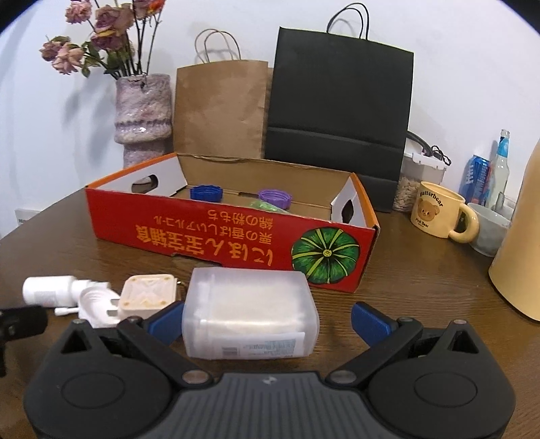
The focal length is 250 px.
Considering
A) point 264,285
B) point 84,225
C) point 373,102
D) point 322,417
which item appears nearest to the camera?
point 322,417

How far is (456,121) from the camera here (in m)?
0.436

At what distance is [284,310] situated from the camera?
0.122 metres

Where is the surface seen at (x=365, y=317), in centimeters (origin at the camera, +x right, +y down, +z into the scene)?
(4.7, 3.6, 11.4)

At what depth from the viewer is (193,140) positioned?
19.02 inches

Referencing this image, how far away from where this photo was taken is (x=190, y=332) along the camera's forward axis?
0.356 feet

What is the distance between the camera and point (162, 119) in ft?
1.453

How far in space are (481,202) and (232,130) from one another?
2.047 feet

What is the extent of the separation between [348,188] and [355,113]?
0.147 m

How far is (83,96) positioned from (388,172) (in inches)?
32.99

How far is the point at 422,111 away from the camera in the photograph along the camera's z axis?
44.7 cm

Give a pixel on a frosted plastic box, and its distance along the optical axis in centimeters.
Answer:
[249,317], 11.6 centimeters

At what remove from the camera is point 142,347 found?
0.066m

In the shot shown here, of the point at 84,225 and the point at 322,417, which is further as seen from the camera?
the point at 84,225

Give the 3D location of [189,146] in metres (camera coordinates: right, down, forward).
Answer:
(-0.174, -0.211, 0.492)

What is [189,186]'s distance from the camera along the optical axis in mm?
461

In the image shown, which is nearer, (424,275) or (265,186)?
(424,275)

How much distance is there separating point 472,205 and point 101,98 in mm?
947
